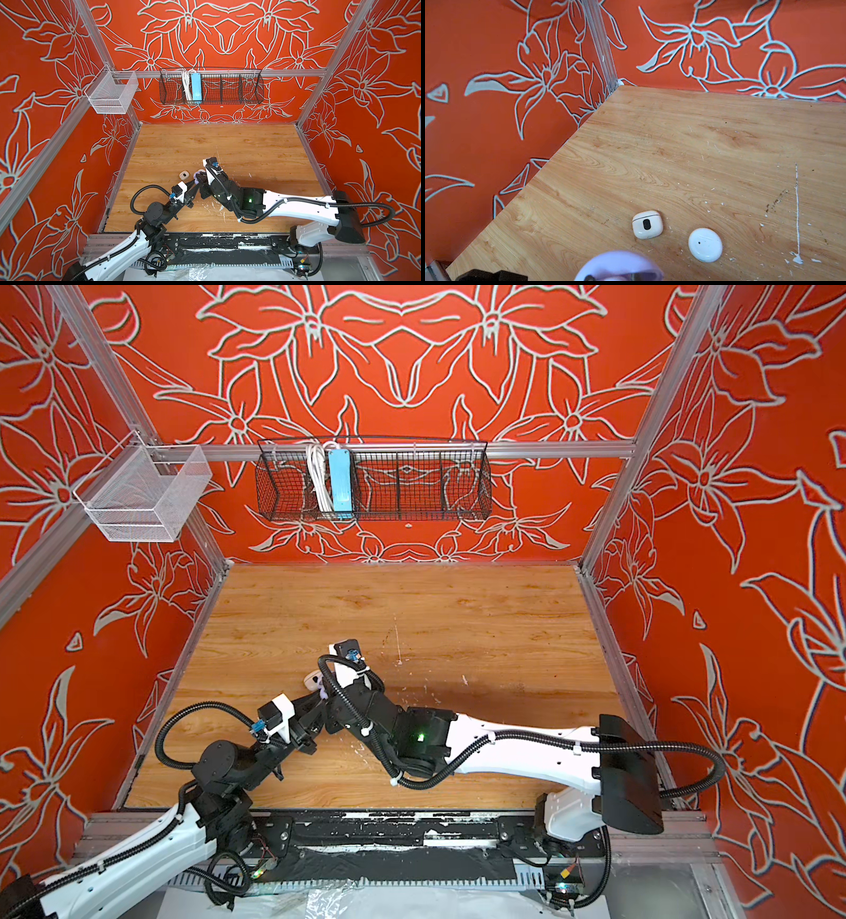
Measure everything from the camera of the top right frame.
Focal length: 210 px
Input: To pick up the round white case at x=705, y=245, how wide is it across, in centimetres? Digits only.
Output: 4.9
Input: Let me check the distance from the cream rounded-square case at x=648, y=225 to the round white case at x=705, y=245. Use centimetres. Digits only.
Output: 9.5
